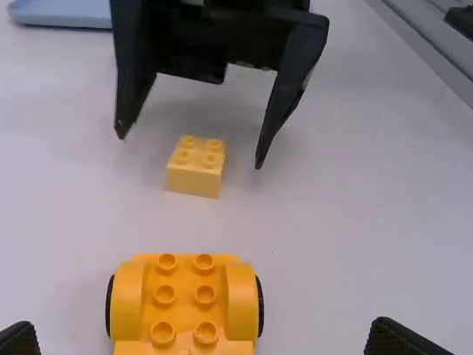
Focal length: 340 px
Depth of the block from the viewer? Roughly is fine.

Roughly 0.20m from the viewpoint.

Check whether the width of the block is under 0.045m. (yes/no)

yes

